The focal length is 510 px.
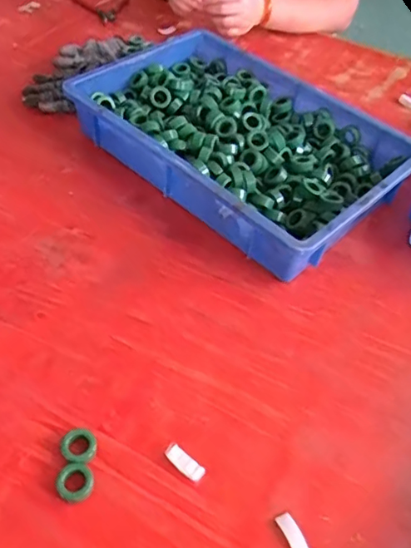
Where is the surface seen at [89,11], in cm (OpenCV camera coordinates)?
(-24.2, -54.7, 106.9)

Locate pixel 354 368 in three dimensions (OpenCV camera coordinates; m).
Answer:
(0.159, 0.101, 0.548)

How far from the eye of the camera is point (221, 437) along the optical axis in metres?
0.484

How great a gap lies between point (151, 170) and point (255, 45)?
518mm

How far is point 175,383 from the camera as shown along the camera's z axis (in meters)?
0.513

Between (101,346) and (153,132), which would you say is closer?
(101,346)

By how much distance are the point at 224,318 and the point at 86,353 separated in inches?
6.19

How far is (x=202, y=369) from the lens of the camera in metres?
0.532

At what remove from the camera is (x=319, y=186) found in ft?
2.196

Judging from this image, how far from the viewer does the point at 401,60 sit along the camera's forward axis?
1004 millimetres

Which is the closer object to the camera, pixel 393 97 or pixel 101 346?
pixel 101 346

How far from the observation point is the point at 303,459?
0.477 m

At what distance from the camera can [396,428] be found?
0.506 meters

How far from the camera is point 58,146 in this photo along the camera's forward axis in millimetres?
760

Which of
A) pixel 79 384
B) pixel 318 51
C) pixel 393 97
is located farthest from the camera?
pixel 318 51

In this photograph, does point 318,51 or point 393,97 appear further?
point 318,51

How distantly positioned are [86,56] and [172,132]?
0.314 meters

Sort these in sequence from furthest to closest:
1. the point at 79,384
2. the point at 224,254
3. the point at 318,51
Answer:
the point at 318,51
the point at 224,254
the point at 79,384

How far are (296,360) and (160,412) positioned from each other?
16.1 cm

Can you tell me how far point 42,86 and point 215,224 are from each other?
399 millimetres

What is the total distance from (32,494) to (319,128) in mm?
605

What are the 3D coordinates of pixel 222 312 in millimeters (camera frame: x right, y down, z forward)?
(19, 44, 585)

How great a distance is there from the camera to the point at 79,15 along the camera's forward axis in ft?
3.417
